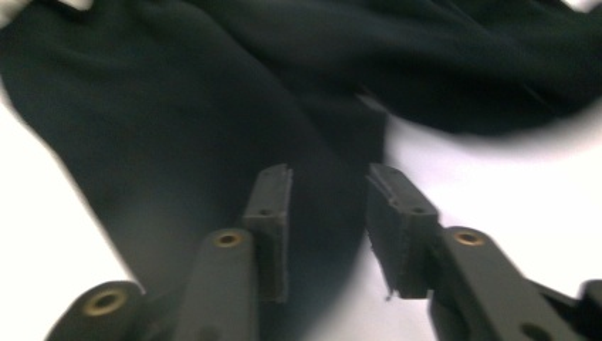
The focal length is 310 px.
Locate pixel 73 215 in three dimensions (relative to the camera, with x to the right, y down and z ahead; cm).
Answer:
(-13.4, 2.7, 18.1)

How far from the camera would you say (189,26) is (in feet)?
0.74

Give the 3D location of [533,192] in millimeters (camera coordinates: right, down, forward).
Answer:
(122, 12, 160)

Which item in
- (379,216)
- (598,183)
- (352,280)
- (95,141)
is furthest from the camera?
(95,141)

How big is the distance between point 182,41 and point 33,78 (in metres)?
0.12

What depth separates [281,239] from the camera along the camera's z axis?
0.243ft

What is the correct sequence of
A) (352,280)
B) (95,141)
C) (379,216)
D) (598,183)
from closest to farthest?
(379,216), (352,280), (598,183), (95,141)

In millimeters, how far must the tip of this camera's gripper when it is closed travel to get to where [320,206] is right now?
42

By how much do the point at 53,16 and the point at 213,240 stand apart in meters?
0.31

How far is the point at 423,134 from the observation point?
0.599ft

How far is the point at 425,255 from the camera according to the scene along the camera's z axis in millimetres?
74

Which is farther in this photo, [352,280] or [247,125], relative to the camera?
[247,125]

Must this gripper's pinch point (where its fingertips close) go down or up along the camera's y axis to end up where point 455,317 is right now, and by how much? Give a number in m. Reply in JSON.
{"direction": "down", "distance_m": 0.023}

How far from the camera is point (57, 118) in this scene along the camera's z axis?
210mm

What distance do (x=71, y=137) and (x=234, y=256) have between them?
19.9 centimetres

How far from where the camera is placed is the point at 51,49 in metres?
0.24

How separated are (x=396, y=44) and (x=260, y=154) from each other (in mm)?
101

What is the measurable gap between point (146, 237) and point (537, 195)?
0.21 m

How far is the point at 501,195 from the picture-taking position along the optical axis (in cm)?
16.1

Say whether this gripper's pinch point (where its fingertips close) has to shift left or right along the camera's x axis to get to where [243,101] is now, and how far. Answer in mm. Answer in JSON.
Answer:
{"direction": "left", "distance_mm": 45}

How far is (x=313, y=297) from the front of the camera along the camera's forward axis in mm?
121

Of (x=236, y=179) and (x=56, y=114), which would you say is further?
(x=56, y=114)

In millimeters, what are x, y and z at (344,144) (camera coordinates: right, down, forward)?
(25, -15, 175)

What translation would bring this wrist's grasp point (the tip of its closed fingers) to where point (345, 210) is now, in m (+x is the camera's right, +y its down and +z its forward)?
(0.013, 0.013, 0.039)

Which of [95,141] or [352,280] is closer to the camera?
[352,280]

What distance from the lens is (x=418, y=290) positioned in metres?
0.08

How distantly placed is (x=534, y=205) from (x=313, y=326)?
0.13 m
